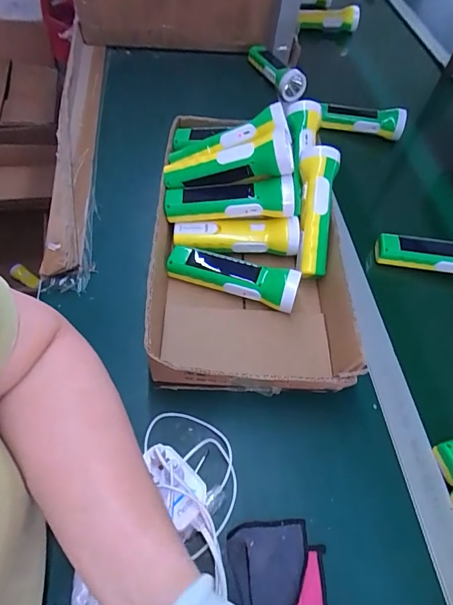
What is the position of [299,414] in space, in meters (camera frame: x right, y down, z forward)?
(0.084, 0.128, 0.448)

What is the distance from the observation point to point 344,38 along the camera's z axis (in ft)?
3.692

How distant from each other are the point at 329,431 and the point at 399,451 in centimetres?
7.4

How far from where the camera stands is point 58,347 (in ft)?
0.978

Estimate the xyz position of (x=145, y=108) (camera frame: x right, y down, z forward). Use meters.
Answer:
(-0.186, -0.442, 0.896)

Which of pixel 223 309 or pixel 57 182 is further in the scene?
pixel 57 182

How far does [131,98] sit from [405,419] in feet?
2.905

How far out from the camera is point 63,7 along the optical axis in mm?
1848

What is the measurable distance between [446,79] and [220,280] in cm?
96.9

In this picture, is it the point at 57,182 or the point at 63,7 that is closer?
the point at 57,182

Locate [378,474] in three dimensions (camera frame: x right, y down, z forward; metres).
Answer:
(0.161, 0.182, 0.414)

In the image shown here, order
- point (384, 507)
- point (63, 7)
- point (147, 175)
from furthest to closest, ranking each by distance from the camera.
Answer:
point (63, 7) > point (147, 175) > point (384, 507)

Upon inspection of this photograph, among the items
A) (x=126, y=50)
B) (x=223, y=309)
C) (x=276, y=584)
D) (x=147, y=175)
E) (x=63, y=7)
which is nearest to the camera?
(x=276, y=584)

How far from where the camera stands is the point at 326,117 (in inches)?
29.35

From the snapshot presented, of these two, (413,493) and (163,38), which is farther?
(163,38)

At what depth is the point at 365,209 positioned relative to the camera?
944mm

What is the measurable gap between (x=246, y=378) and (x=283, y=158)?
0.280 meters

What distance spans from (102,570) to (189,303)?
0.305m

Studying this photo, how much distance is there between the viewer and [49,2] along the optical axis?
188.7cm

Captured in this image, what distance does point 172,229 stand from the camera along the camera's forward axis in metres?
0.526

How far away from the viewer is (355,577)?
36.3 centimetres

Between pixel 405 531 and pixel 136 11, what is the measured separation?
38.84 inches

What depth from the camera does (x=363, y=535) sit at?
388mm
